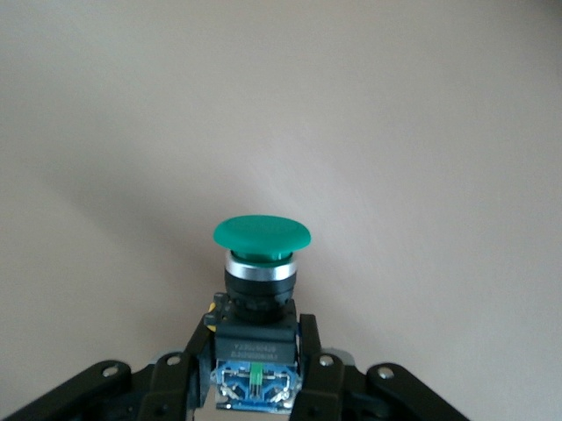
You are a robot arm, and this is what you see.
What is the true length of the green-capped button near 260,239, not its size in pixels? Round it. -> 4 centimetres
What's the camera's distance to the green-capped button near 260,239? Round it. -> 13 centimetres
